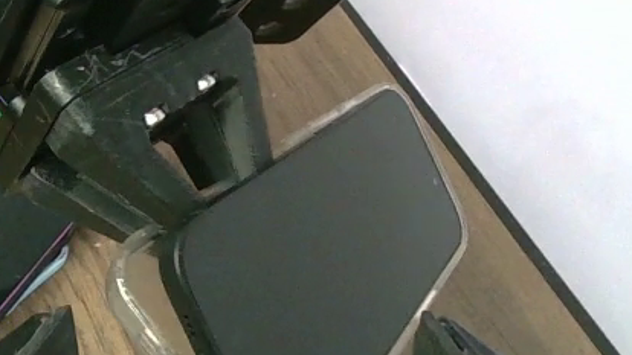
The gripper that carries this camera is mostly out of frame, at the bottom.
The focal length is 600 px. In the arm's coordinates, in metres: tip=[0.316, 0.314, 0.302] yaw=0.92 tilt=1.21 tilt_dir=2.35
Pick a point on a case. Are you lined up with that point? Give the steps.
Case: at (139, 302)
Where the gripper would land if it went straight down: below the picture
Gap right in the picture ≈ -0.012 m
Gap up in the picture ≈ 0.034 m
Picture right, in the arm's axes = (cos(yaw), sin(yaw)) = (cos(0.92), sin(0.92)) = (0.606, 0.796)
Picture up, in the arm's axes = (-sin(yaw), cos(yaw)) = (-0.796, 0.606)
Move = gap right × picture right + gap up × picture up = -0.012 × (0.606, 0.796) + 0.034 × (-0.796, 0.606) = (-0.034, 0.011) m
New position = tip + move = (0.316, 0.314) + (-0.034, 0.011) = (0.282, 0.325) m
Distance to move = √((-0.034)² + 0.011²) = 0.036 m
Lined up (within 0.02 m)? 0.036 ≥ 0.02, so no
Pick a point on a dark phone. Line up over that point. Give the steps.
Dark phone: at (303, 275)
Where the gripper would land if it went straight down: below the picture
Gap right in the picture ≈ 0.029 m
Gap up in the picture ≈ 0.044 m
Picture right, in the arm's axes = (cos(yaw), sin(yaw)) = (cos(0.92), sin(0.92)) = (0.606, 0.796)
Picture up, in the arm's axes = (-sin(yaw), cos(yaw)) = (-0.796, 0.606)
Move = gap right × picture right + gap up × picture up = 0.029 × (0.606, 0.796) + 0.044 × (-0.796, 0.606) = (-0.017, 0.050) m
New position = tip + move = (0.316, 0.314) + (-0.017, 0.050) = (0.299, 0.364) m
Distance to move = √((-0.017)² + 0.050²) = 0.053 m
Lined up before moving (within 0.02 m)? 0.053 ≥ 0.02, so no
